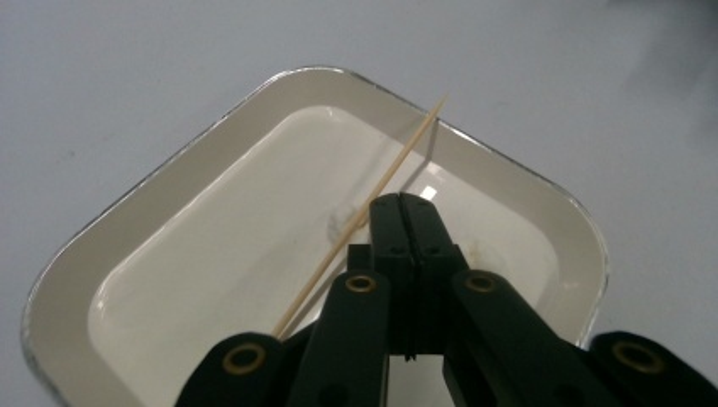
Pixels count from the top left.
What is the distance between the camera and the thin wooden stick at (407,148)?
Roughly 159 millimetres from the viewpoint.
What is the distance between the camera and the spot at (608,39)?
Roughly 206 millimetres from the viewpoint.
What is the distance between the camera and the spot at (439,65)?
Roughly 194 millimetres from the viewpoint.
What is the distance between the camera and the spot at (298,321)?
Roughly 127 millimetres from the viewpoint.
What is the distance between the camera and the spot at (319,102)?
Roughly 172 millimetres from the viewpoint.
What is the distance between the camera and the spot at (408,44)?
Roughly 202 millimetres from the viewpoint.
